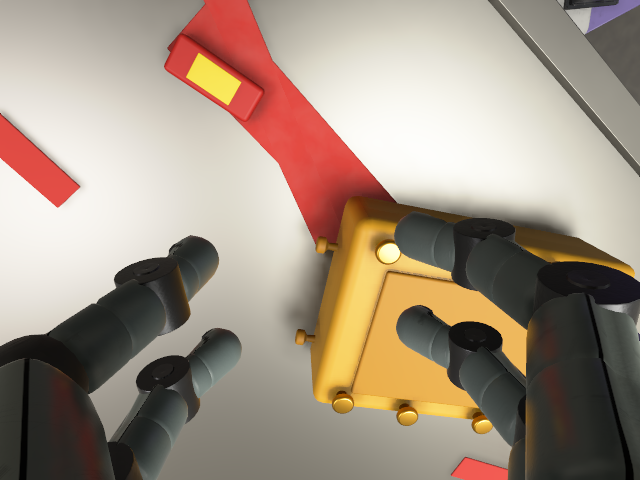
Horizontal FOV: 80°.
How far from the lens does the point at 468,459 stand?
2.654 ft

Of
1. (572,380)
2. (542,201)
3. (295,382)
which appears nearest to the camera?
(572,380)

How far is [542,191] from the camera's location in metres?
0.598

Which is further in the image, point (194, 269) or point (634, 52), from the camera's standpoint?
point (634, 52)

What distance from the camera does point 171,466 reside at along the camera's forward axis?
2.529 feet

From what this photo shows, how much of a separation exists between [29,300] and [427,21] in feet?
2.387

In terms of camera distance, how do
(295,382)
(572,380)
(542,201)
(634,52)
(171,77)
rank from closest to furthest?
1. (572,380)
2. (171,77)
3. (542,201)
4. (295,382)
5. (634,52)

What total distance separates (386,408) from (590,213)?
45.2cm

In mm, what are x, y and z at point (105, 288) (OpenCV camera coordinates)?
(-345, 78, 614)

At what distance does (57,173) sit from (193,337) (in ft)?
1.070

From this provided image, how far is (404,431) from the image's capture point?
775 mm

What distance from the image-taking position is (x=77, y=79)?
1.635 ft

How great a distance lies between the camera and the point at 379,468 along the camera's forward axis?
81.1cm

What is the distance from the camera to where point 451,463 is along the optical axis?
819 millimetres

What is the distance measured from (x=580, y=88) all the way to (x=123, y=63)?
614mm

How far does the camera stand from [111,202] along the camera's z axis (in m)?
0.562

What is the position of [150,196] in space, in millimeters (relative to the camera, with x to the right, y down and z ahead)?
(-250, -64, 562)

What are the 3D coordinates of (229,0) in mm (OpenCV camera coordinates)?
(-112, -296, 471)

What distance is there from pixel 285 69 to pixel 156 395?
48.4 centimetres

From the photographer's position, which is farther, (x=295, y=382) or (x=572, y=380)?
(x=295, y=382)

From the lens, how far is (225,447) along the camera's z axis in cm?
76.0

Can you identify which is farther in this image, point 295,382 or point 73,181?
point 295,382

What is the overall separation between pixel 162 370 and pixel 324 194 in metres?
0.468
